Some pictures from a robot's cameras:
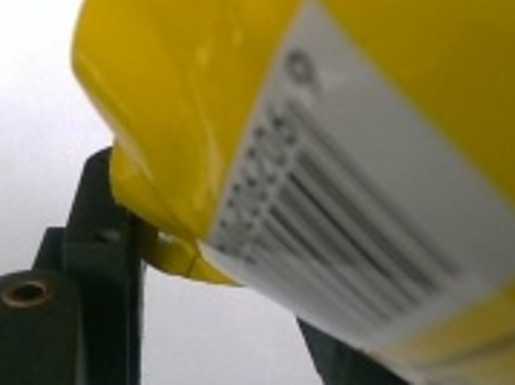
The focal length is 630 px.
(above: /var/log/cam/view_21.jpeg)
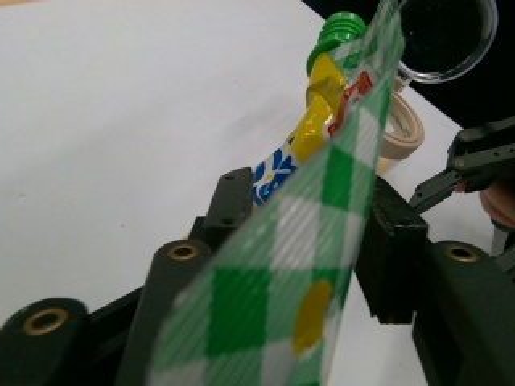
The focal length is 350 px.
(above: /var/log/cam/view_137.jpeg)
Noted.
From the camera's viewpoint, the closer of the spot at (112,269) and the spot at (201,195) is the spot at (112,269).
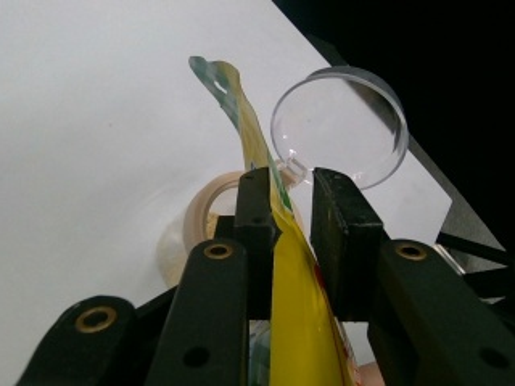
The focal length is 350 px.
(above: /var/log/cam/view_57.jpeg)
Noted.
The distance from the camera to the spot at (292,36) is 44.6 centimetres.
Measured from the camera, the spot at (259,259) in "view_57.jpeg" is 8.2 centimetres away.
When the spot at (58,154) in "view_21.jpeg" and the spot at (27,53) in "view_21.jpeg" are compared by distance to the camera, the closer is the spot at (58,154) in "view_21.jpeg".
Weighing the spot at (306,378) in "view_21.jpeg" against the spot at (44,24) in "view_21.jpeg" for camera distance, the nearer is the spot at (306,378) in "view_21.jpeg".
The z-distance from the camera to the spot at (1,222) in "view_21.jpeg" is 26.3 centimetres.
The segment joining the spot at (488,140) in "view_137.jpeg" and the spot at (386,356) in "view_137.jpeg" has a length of 17.1 centimetres.
